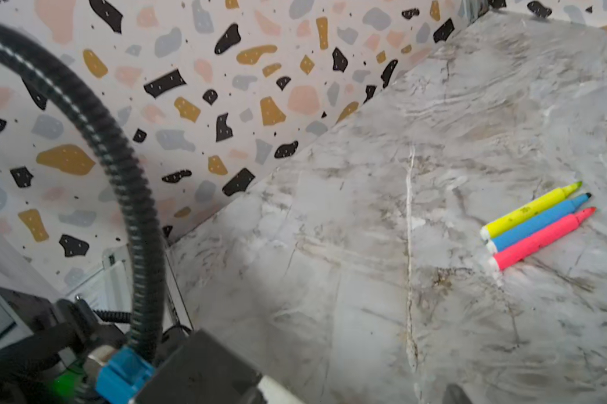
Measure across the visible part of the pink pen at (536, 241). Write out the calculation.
True span ≈ 12.3 cm
Edge pixels: (491, 266), (595, 209)
Apparent span = sqrt((595 - 491)^2 + (266 - 209)^2) = 119 px
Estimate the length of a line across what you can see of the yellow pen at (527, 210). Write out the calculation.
True span ≈ 12.5 cm
Edge pixels: (481, 235), (582, 183)
Apparent span = sqrt((582 - 481)^2 + (235 - 183)^2) = 114 px
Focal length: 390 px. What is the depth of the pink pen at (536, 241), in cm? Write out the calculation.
Depth = focal length * true span / apparent span = 390 * 12.3 / 119 = 40.3 cm
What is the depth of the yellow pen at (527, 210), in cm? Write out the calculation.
Depth = focal length * true span / apparent span = 390 * 12.5 / 114 = 42.8 cm
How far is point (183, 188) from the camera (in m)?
0.630
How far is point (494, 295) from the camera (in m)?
0.381
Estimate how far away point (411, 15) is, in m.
0.745
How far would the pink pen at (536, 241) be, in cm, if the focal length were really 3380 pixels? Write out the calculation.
Depth = focal length * true span / apparent span = 3380 * 12.3 / 119 = 349.4 cm
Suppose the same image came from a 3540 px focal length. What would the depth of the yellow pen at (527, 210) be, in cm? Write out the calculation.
Depth = focal length * true span / apparent span = 3540 * 12.5 / 114 = 388.2 cm
